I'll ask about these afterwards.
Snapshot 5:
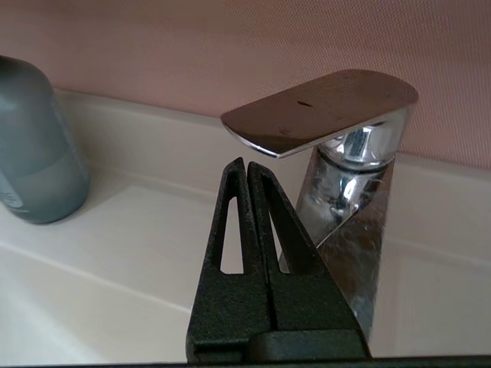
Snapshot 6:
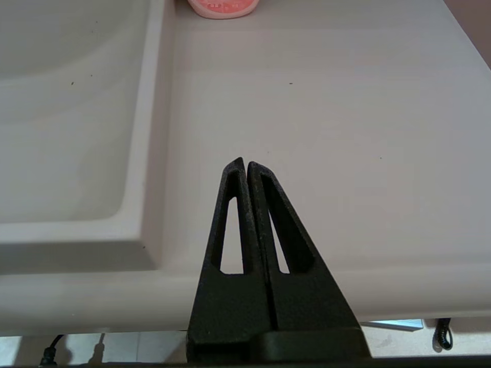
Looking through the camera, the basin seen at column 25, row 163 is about 0.34 metres away.
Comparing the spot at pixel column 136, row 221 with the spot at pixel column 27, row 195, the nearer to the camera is the spot at pixel column 136, row 221.
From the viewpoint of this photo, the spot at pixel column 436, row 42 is 0.40 metres away.
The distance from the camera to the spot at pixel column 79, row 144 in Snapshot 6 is 0.34 metres.
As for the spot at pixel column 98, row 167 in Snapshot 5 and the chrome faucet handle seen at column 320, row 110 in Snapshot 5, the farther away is the spot at pixel column 98, row 167 in Snapshot 5.
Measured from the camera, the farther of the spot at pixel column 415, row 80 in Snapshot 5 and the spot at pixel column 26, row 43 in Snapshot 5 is the spot at pixel column 26, row 43 in Snapshot 5.
